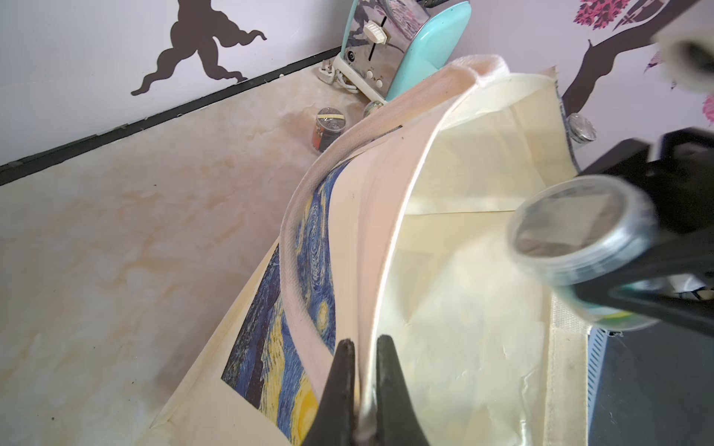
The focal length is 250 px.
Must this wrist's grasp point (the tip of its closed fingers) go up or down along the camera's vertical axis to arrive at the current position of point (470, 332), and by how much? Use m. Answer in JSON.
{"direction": "down", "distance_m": 0.055}

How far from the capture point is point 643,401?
459mm

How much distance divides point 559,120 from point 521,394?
8.73 inches

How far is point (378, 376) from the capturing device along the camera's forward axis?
0.249 feet

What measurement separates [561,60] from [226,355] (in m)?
0.86

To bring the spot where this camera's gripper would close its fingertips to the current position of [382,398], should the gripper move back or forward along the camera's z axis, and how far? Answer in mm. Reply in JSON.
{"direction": "back", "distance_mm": 29}

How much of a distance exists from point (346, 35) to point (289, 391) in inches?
22.57

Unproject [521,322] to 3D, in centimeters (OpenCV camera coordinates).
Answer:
(15.6, 9.8, 24.0)

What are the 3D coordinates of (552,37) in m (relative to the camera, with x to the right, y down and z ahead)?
(0.451, -0.386, 0.577)

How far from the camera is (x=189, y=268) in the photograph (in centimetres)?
33.6

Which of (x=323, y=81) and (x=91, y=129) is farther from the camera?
(x=323, y=81)

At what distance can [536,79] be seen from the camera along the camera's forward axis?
146 millimetres

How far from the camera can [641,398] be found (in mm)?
462

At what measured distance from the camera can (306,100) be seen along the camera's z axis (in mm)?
520

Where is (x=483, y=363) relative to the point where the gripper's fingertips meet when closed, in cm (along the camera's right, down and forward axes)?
(11.6, 8.0, 13.7)

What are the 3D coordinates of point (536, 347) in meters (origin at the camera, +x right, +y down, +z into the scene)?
(0.168, 0.118, 0.235)

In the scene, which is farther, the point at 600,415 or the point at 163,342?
the point at 600,415

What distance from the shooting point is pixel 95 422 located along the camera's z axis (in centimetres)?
25.6

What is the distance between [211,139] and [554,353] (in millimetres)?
531

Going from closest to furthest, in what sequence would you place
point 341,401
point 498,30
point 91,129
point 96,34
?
point 341,401 → point 96,34 → point 91,129 → point 498,30

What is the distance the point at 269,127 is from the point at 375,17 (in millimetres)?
274

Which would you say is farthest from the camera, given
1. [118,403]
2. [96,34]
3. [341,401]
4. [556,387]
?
[96,34]

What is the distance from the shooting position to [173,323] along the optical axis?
1.010 feet

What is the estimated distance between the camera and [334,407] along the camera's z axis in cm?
6.3

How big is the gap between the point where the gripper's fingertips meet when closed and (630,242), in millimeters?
136

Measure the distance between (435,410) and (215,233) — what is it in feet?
1.12
